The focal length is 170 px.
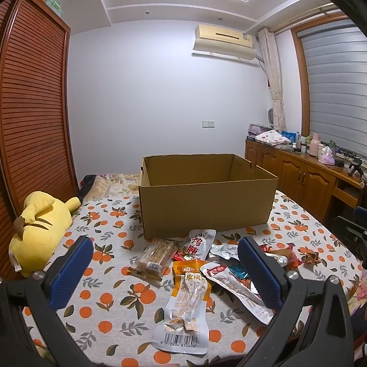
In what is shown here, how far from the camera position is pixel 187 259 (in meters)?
0.289

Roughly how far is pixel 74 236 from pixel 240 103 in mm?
2460

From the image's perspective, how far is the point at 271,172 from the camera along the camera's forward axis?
6.094ft

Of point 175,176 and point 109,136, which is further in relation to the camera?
point 109,136

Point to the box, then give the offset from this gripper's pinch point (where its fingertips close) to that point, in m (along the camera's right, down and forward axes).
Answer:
(207, 203), offset (0.060, 0.001, 0.205)

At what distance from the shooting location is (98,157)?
2056 millimetres

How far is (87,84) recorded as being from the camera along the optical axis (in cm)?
167.8

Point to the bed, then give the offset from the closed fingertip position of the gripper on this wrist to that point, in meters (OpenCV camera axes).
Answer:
[116,307], offset (-0.078, 0.141, 0.059)

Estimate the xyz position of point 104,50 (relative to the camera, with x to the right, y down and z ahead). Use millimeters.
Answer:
(-948, -1715, 1554)

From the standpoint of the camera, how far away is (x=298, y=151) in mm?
1612

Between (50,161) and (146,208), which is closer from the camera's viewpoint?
(146,208)

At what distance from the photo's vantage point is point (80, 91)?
169.1 centimetres

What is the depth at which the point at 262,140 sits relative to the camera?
6.217 feet

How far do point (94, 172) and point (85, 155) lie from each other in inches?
10.17

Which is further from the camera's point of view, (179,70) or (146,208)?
(179,70)

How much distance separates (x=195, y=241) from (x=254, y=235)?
0.488 feet

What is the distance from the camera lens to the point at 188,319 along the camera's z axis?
0.558 feet

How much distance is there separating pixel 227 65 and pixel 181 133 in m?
1.195

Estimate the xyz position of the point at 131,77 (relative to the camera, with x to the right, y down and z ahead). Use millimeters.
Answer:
(-610, -1312, 1782)
